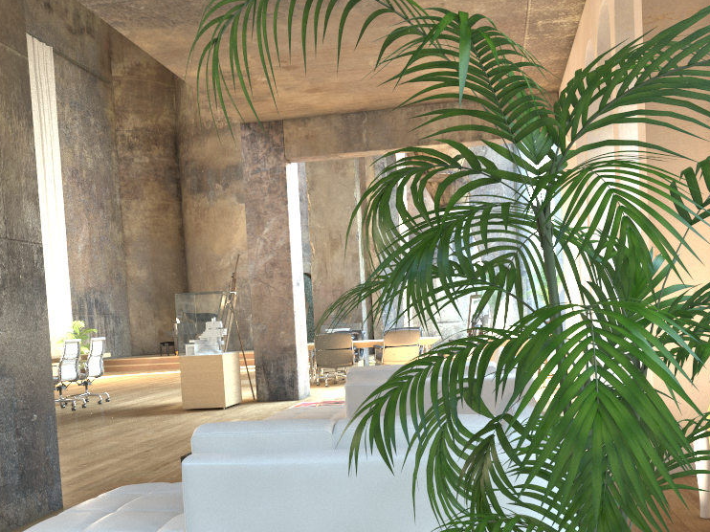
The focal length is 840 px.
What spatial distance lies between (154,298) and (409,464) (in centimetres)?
2503

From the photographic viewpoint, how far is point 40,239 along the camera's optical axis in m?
5.17

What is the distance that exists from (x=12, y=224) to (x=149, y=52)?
168 inches

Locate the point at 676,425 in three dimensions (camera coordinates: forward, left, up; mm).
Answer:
(1284, -495, -245)

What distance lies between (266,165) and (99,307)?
14.4 meters

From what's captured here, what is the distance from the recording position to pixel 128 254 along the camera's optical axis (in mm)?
26638

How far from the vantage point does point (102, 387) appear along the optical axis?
664 inches

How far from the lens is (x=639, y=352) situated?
4.41 ft

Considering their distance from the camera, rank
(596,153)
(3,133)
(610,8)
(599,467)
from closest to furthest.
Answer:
1. (599,467)
2. (3,133)
3. (610,8)
4. (596,153)

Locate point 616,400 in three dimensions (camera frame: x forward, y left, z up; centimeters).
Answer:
(130, -41, -21)

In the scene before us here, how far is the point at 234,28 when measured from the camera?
74.7 inches

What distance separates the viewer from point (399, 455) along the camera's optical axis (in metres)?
2.72

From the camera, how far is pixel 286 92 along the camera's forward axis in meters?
10.5

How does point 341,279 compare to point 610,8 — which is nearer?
point 610,8

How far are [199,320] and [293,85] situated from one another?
110 ft

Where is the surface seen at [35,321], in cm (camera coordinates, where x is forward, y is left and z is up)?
(501, 192, -34)

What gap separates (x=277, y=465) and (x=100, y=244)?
23.4 m

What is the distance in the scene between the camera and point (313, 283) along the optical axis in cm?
1872

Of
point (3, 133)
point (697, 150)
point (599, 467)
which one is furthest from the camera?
point (697, 150)

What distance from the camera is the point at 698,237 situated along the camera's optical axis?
17.0ft

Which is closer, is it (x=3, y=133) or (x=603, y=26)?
(x=3, y=133)

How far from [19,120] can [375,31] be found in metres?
4.31

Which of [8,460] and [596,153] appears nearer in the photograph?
[8,460]
